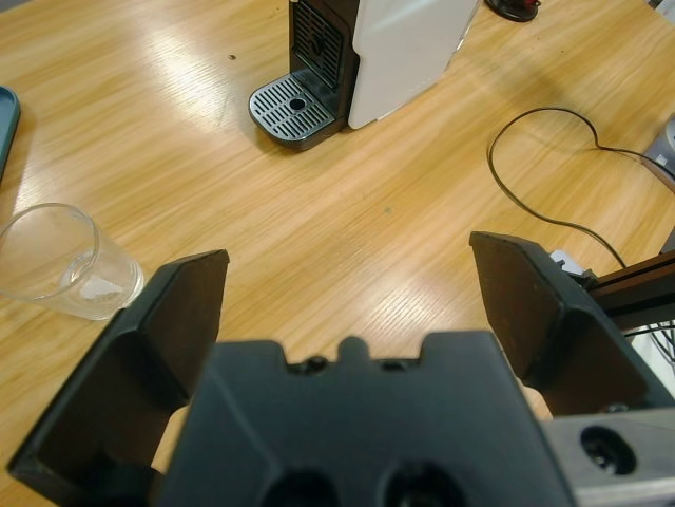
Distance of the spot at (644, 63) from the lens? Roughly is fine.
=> 56 centimeters
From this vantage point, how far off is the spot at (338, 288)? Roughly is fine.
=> 32 centimeters
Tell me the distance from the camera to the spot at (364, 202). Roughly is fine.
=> 36 centimeters
